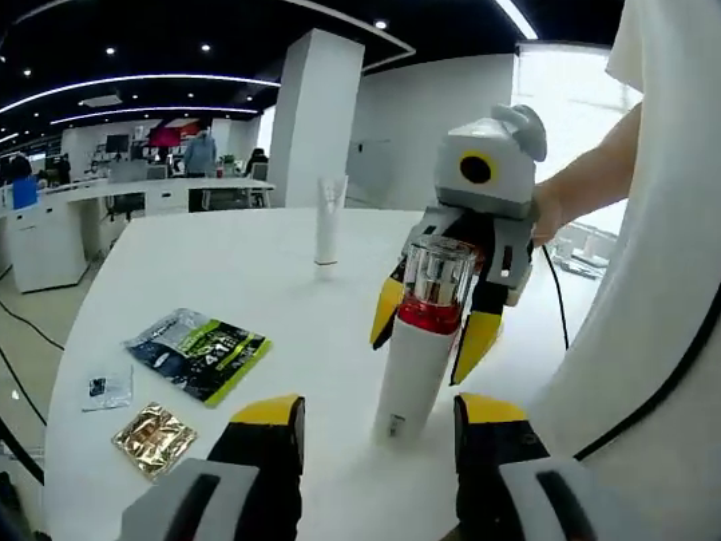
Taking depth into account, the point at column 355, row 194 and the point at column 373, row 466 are 374.9 centimetres apart.
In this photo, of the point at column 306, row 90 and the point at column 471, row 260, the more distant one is the point at column 306, row 90.
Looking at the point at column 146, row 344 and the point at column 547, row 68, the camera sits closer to the point at column 146, row 344.
